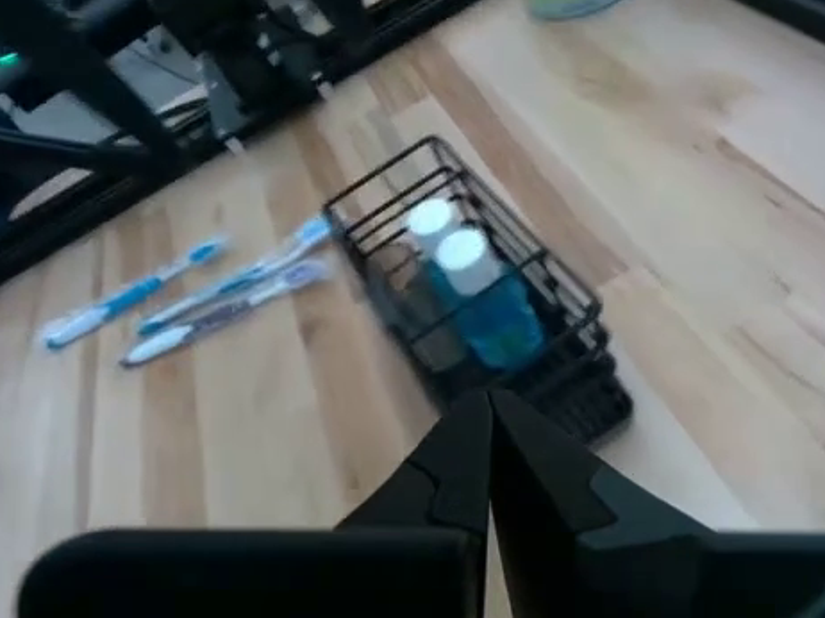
the blue mouthwash bottle at (497, 322), width
Give it in cm. A rough figure will do.
3 centimeters
Quick check: how far is the blue mouthwash bottle at (497, 322) from the toothbrush at (84, 320), in cm? A rough figure will do.
40 centimeters
Which is more close to camera, the toothbrush at (84, 320) or the blue mouthwash bottle at (497, 322)?
the blue mouthwash bottle
